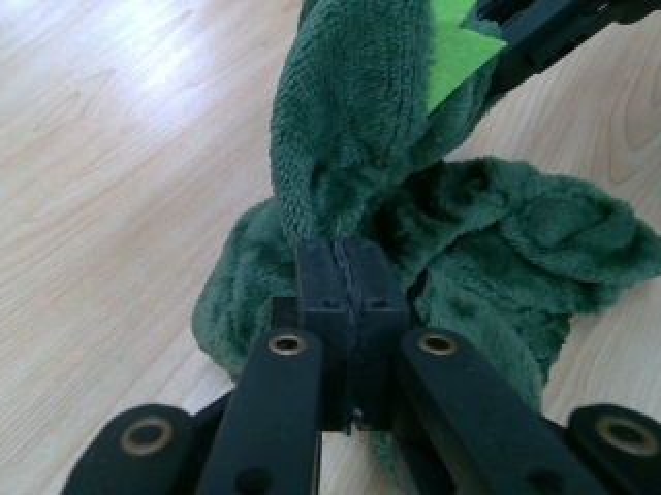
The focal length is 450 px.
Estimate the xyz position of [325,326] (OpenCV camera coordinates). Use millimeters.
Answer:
(-1, 14, 80)

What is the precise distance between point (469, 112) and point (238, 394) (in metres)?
0.106

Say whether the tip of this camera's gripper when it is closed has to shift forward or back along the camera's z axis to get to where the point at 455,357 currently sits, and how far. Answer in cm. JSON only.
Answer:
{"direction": "back", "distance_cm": 4.2}

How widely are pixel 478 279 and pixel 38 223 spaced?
0.206m

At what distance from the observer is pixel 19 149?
22.8 centimetres

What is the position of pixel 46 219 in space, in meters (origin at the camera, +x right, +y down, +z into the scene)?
(-0.141, -0.014, 0.209)

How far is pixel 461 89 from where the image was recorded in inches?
4.88

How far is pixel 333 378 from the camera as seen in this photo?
0.267 ft

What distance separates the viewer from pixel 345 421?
8.3cm

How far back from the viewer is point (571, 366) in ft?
0.627

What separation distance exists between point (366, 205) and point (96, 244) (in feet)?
0.477

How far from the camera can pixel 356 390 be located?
0.271 feet

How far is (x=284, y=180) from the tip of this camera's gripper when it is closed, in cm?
2.6

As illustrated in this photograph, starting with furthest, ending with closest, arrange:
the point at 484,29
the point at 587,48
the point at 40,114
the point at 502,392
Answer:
the point at 587,48
the point at 40,114
the point at 484,29
the point at 502,392

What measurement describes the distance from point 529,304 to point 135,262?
0.170m

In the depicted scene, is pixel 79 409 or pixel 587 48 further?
pixel 587 48

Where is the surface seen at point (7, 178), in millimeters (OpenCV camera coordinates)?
(-170, -37, 218)

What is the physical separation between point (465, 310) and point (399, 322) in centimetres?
10.3

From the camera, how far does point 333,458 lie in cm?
16.8

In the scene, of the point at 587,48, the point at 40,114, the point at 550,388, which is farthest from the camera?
the point at 587,48

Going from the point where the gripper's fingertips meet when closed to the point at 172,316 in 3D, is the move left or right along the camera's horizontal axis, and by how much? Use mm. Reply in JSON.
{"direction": "left", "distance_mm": 69}

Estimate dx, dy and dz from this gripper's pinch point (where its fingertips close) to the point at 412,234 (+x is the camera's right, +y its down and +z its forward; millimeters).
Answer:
(33, -12, 73)

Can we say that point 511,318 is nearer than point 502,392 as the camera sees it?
No

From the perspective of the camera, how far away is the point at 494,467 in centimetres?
5.1

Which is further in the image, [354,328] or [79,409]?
[79,409]

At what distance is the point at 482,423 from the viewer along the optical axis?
0.189 ft

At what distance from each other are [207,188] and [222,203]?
1.2 centimetres
